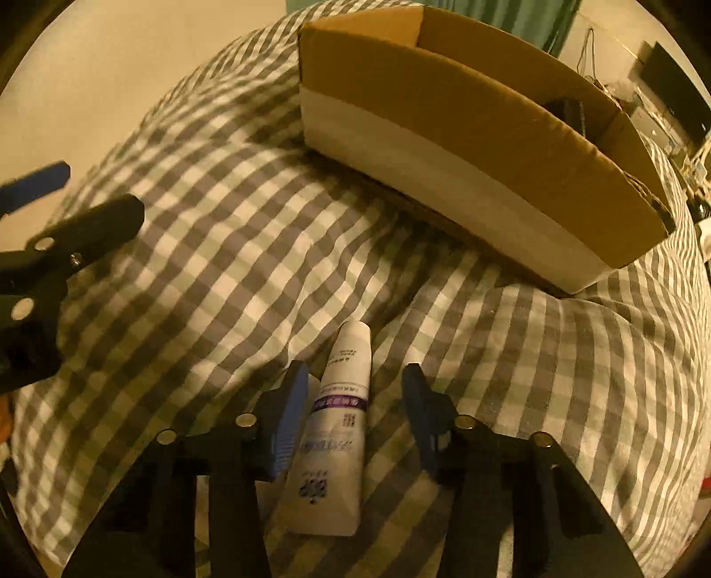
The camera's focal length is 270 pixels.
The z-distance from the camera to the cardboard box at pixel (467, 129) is 9.8 cm.
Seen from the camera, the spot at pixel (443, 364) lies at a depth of 12.0 cm.
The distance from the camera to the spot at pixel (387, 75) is 9.3 cm.
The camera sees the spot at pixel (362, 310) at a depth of 16.8 cm.
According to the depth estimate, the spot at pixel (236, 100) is 14.4 cm from the camera.
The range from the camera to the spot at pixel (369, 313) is 17.0 cm.
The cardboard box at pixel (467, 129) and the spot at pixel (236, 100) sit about 15.6 cm from each other.
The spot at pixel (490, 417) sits 8.4 cm from the camera.
